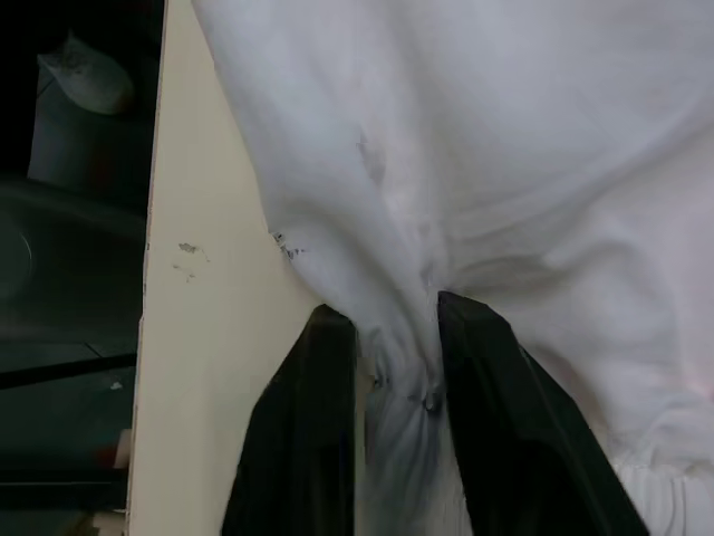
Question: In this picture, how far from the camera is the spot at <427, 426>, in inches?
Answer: From the lens, the spot at <427, 426> is about 3.2 inches away.

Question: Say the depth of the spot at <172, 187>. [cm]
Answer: The spot at <172, 187> has a depth from the camera of 10.4 centimeters.

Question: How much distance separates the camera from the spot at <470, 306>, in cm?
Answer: Looking through the camera, the spot at <470, 306> is about 7.9 centimeters away.

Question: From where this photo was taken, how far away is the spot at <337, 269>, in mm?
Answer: The range from the camera to the spot at <337, 269> is 87 millimeters.

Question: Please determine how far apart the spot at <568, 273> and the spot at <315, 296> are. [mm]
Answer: The distance from the spot at <568, 273> to the spot at <315, 296> is 50 millimeters.

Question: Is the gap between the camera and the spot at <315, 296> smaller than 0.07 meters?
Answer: Nope.

